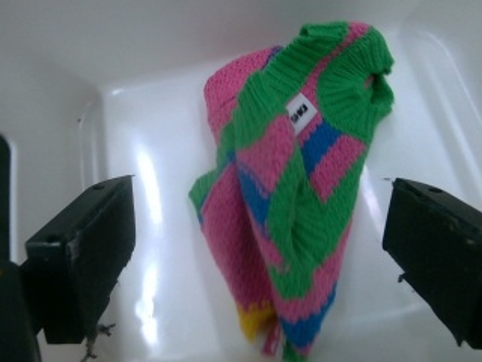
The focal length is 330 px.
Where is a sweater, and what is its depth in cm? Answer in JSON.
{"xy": [288, 187], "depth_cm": 14.3}
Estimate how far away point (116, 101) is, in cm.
22.2
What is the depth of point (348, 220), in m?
0.17
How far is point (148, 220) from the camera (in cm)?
19.9
